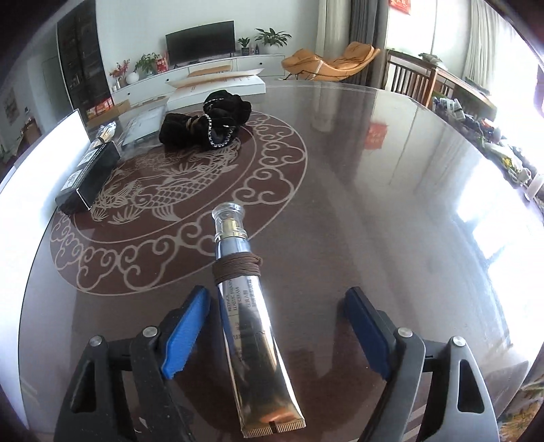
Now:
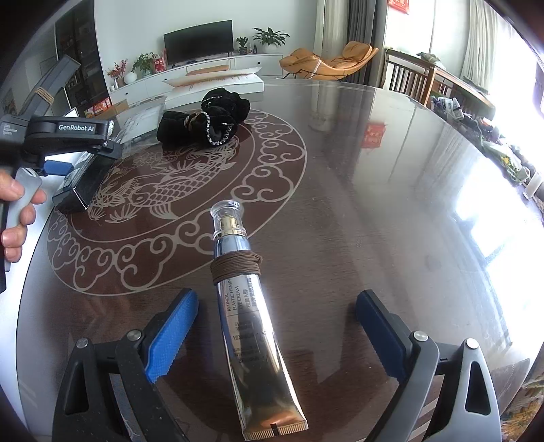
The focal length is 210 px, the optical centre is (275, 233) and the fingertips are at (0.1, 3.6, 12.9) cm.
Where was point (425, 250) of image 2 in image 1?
[426, 252]
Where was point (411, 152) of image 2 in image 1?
[413, 153]
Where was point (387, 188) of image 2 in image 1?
[388, 191]
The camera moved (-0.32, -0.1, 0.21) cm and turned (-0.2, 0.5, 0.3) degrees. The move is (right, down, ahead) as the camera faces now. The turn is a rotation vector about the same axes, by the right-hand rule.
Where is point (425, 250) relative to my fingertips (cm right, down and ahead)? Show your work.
In image 1: (426, 252)
Lens distortion: too large to triangulate
Estimated depth ~ 13.5 cm
Right of the camera ~ 11.9 cm
Down from the camera ~ 1.3 cm
Offset = (right, down, depth) - fingertips = (11.9, 1.3, 13.5) - (0.1, 3.6, 12.9) = (11.8, -2.3, 0.6) cm
Between the fingers? no
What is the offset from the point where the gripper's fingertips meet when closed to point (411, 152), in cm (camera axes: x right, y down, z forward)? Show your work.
In image 1: (413, 153)
Lens distortion: too large to triangulate
Estimated depth ~ 22.6 cm
Right of the camera ~ 18.5 cm
Down from the camera ~ -11.0 cm
Offset = (right, down, depth) - fingertips = (18.5, -11.0, 22.6) - (0.1, 3.6, 12.9) = (18.4, -14.6, 9.7) cm
Between the fingers? no
